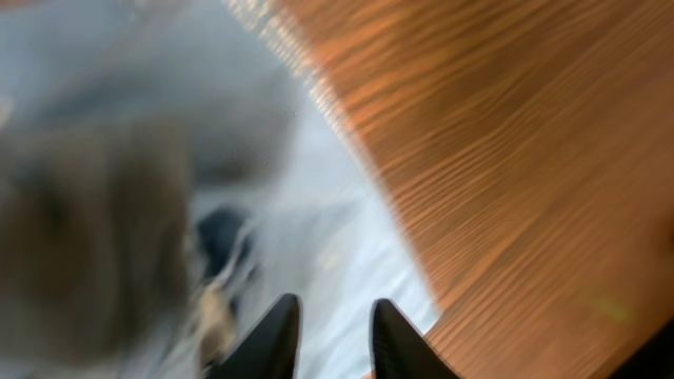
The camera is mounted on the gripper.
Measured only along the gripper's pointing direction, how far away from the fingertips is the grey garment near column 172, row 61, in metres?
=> 0.07 m
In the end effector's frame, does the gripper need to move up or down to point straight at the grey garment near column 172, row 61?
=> up
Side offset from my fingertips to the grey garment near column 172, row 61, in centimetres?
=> 7 cm left
